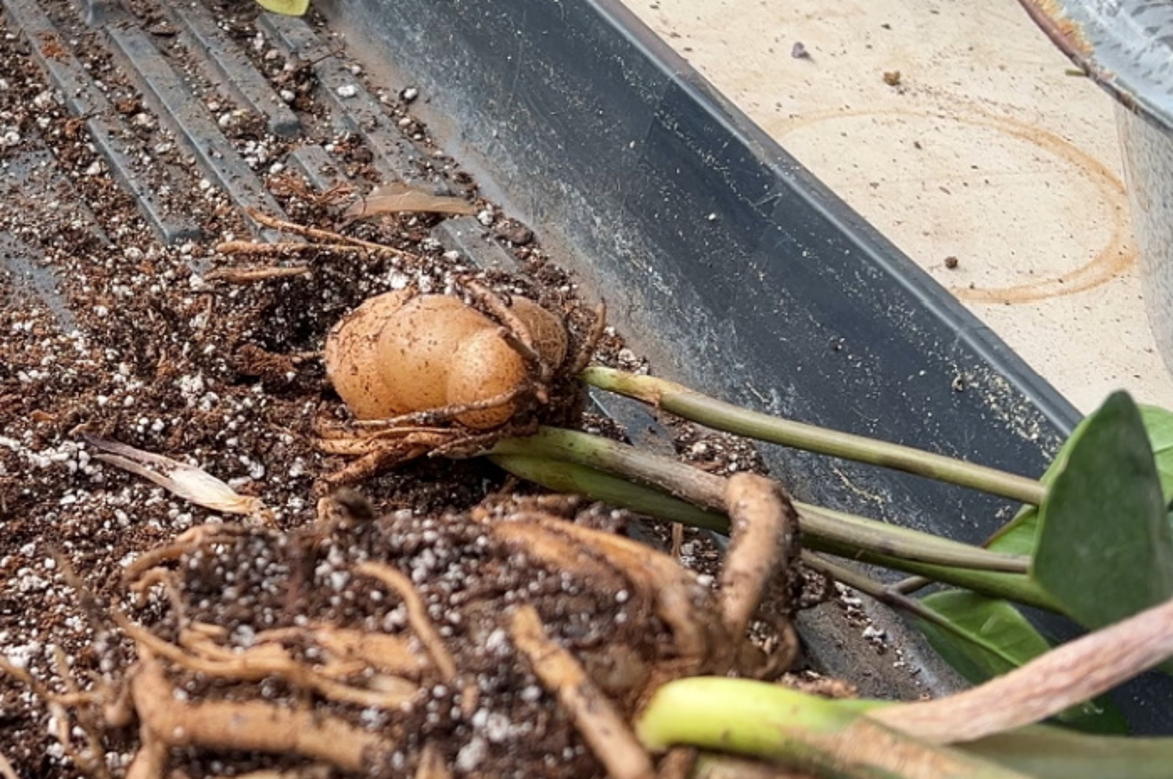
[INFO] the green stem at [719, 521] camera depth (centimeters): 39.5
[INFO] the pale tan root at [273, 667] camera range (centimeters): 31.5
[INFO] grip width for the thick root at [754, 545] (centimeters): 1.2
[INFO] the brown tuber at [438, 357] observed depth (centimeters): 41.6
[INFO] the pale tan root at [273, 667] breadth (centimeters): 0.5
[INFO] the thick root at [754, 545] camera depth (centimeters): 33.6
